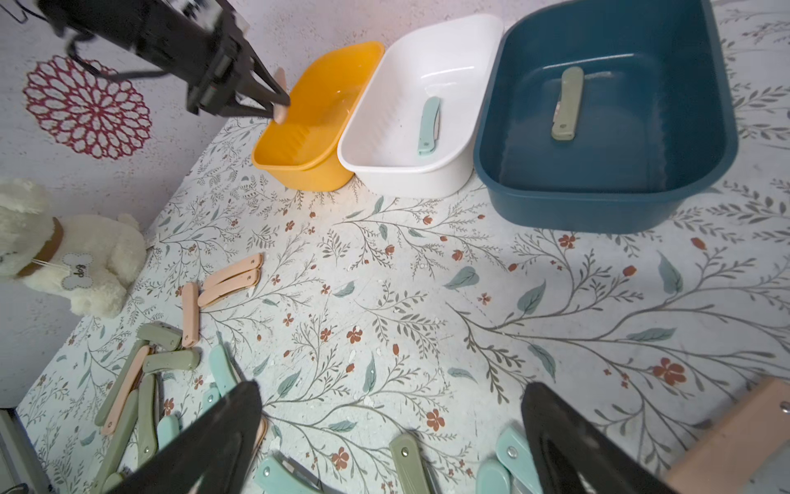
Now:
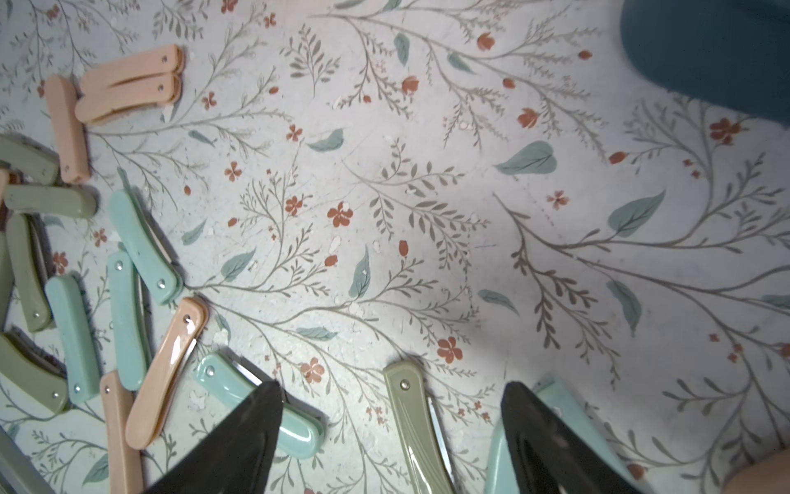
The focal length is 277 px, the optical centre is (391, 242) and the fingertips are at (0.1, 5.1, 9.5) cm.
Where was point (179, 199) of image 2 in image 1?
[253, 345]
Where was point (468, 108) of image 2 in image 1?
[423, 256]
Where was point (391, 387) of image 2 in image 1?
[395, 457]
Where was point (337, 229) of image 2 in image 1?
[353, 345]
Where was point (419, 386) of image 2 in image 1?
[416, 452]
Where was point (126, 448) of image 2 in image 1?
out of view
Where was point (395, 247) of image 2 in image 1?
[390, 350]
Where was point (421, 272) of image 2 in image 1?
[409, 364]
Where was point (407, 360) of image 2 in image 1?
[406, 433]
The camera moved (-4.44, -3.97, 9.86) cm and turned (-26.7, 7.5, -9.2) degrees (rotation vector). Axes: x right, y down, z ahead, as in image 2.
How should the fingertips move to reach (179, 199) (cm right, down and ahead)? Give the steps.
Match in image 1: (253, 345)
Lens distortion: small
Corrected for the turn = (253, 345) rotated by (26.7, -7.5, 9.2) degrees = (206, 187)
Disparity in x = 206 - 179 = 27 px
Pixels from centre = 206 - 391 = -185 px
Depth = (focal length * move right - pixels from centre * move ahead) / disparity = (277 * (-4.44) - (-185) * 9.86) / 27 = (-1229.88 - (-1824.1)) / 27 = 594.22 / 27 = 22.0 cm
Right of the camera ≈ -16.9 cm
Down from the camera ≈ -3.1 cm
From the fingertips = (right, down, depth) - fingertips = (-16.9, -3.1, 22.0) - (0.1, 5.1, 9.5) = (-17.0, -8.2, 12.5) cm
Between the fingers? no
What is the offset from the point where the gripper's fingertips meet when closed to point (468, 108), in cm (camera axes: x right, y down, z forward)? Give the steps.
Match in image 1: (423, 256)
Lens distortion: small
Corrected for the turn = (423, 256) rotated by (26.7, -7.5, 9.2) degrees = (396, 123)
Disparity in x = 396 - 468 = -72 px
Pixels from centre = 396 - 391 = 5 px
Depth = (focal length * move right - pixels from centre * move ahead) / disparity = (277 * (-4.44) - 5 * 9.86) / (-72) = (-1229.88 - 49.3) / (-72) = -1279.18 / (-72) = 17.8 cm
Right of the camera ≈ 5.0 cm
Down from the camera ≈ -8.0 cm
From the fingertips = (right, down, depth) - fingertips = (5.0, -8.0, 17.8) - (0.1, 5.1, 9.5) = (4.9, -13.1, 8.3) cm
Between the fingers? no
